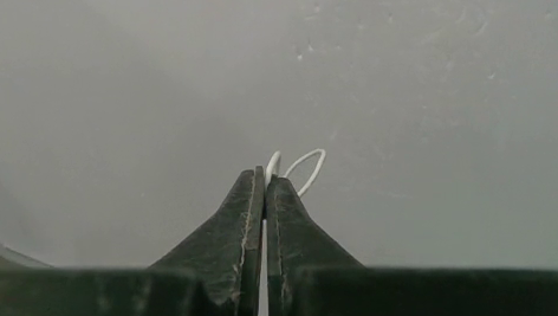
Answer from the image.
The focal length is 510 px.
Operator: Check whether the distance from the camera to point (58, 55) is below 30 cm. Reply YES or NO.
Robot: NO
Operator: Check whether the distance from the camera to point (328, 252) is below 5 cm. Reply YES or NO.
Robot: NO
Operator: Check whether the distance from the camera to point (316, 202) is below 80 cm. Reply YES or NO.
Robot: YES
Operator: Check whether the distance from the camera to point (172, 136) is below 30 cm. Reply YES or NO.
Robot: NO
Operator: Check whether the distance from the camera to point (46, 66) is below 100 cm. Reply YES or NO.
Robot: YES
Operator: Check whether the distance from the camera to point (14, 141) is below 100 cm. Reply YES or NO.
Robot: YES
